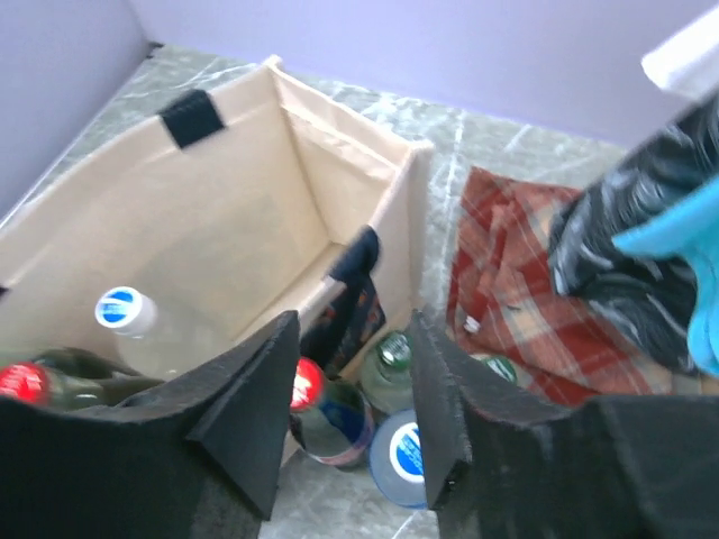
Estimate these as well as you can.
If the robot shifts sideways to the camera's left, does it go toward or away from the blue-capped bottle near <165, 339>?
toward
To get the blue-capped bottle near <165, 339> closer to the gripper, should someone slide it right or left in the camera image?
right
